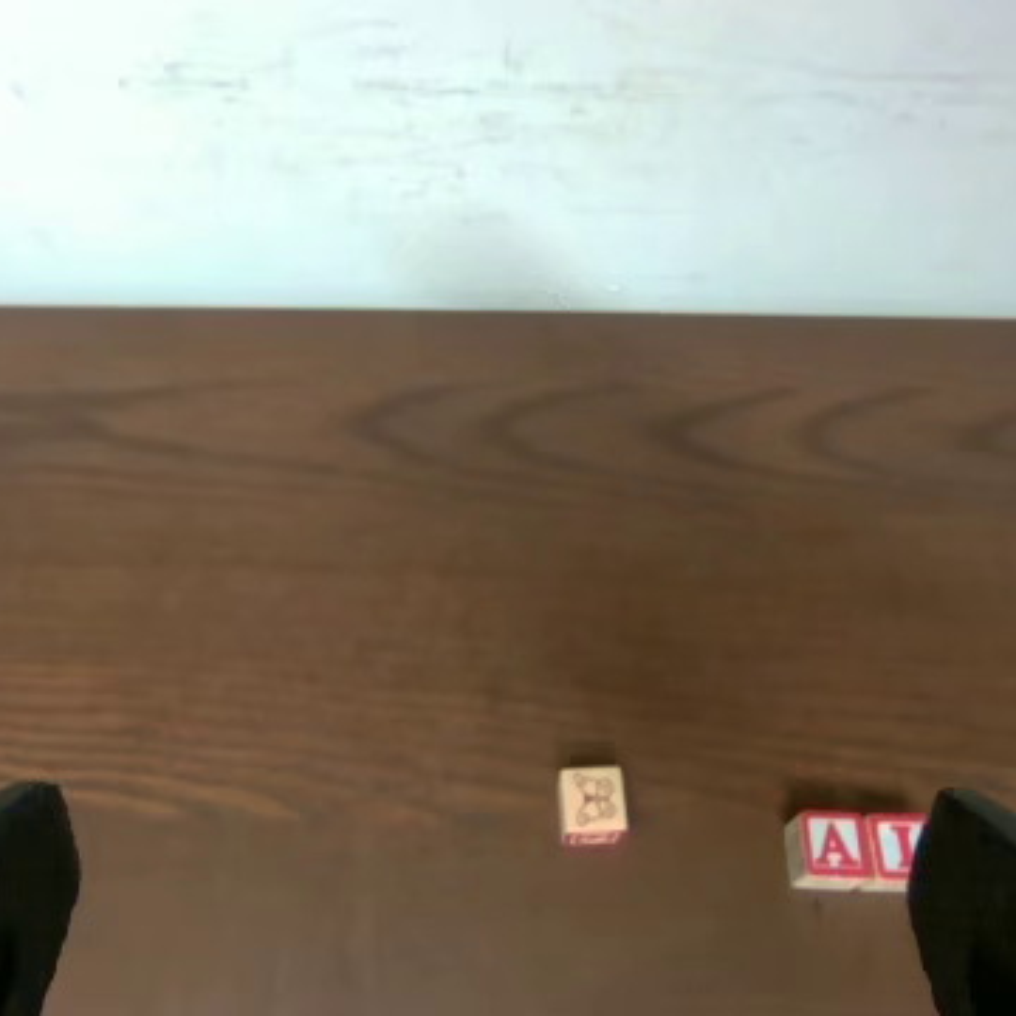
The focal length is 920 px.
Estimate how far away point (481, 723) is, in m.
0.493
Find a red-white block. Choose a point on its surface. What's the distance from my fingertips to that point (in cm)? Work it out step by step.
Where the fingertips would meet: at (478, 832), depth ≈ 9.5 cm
Red-white block: at (828, 842), depth ≈ 43.0 cm
Ahead = object depth − fingertip depth = 43.0 − 9.5 = 33.5 cm
Right of the fingertips ≈ 16.2 cm
Down from the fingertips ≈ 12.4 cm
Distance = √(ahead² + right² + down²) = √(33.5² + 16.2² + 12.4²) = 39.2 cm
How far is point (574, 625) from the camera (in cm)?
52.3
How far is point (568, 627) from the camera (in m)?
0.522
